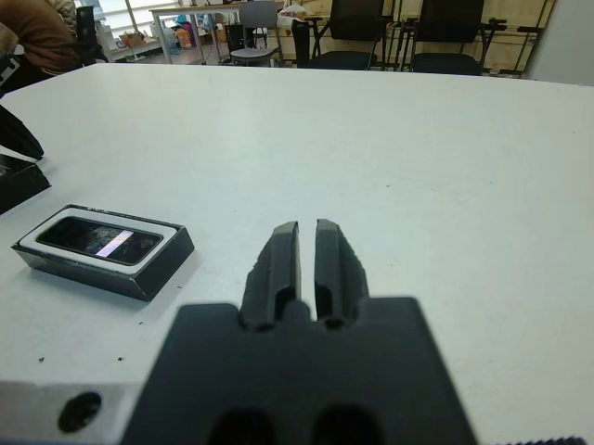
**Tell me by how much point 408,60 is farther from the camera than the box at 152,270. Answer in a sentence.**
It's 202.3 cm farther away.

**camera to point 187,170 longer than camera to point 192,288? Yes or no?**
yes

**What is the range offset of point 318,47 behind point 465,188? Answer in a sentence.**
I'd say 200.9 cm.

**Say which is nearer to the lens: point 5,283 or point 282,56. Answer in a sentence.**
The nearer one is point 5,283.

